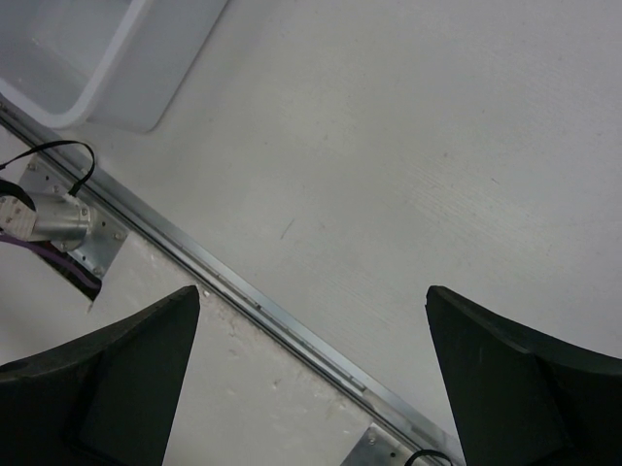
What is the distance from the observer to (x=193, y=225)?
509 mm

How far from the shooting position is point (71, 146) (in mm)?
547

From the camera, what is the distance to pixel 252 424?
488mm

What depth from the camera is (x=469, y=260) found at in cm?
43.2

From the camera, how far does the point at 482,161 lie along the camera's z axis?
428 millimetres

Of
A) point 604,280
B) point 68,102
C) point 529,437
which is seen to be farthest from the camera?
point 68,102

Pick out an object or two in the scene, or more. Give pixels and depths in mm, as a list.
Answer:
- bin [107, 68]: 370 mm

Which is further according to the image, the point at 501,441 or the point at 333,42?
the point at 333,42

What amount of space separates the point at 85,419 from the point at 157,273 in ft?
1.548

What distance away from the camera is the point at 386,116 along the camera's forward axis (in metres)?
0.451

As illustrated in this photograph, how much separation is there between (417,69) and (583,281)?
298mm

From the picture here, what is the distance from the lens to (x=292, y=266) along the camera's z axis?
18.87 inches

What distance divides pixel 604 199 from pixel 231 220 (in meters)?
0.427

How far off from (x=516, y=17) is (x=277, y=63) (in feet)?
0.912

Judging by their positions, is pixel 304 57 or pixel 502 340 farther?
pixel 304 57

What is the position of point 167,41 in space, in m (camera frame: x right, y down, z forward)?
(-0.167, -0.219, 0.426)

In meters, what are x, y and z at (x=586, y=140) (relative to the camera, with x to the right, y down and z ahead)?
(0.290, -0.102, 0.404)

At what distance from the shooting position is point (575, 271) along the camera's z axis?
0.408 metres
